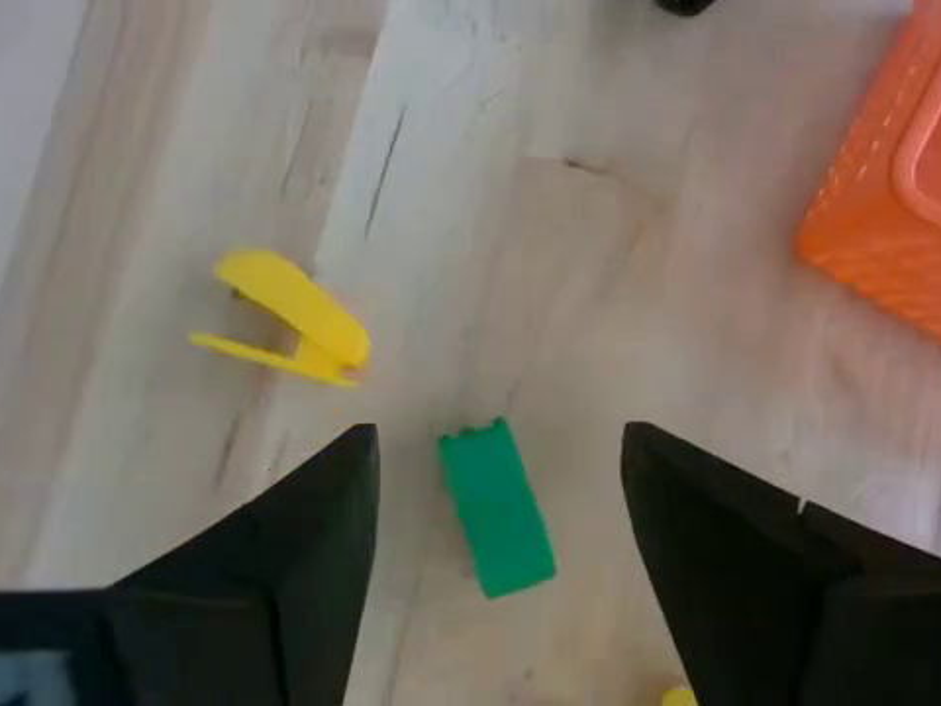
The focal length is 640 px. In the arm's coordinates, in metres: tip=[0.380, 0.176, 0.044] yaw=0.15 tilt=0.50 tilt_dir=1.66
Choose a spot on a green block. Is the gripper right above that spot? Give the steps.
Green block: at (495, 514)
Where the gripper would land: (497, 454)
Gap right in the image ≈ -0.001 m
Gap up in the image ≈ -0.014 m
Image right, in the arm's axes = (cos(yaw), sin(yaw)) = (cos(0.15), sin(0.15)) = (0.989, 0.149)
Image up, in the arm's axes = (-sin(yaw), cos(yaw)) = (-0.149, 0.989)
Move = gap right × image right + gap up × image up = -0.001 × (0.989, 0.149) + (-0.014) × (-0.149, 0.989) = (0.001, -0.014) m
Goal = tip + move = (0.380, 0.176) + (0.001, -0.014) = (0.381, 0.162) m
Length of the move = √(0.001² + (-0.014)²) = 0.014 m
Lined up (within 0.02 m)? 0.014 < 0.02, so yes
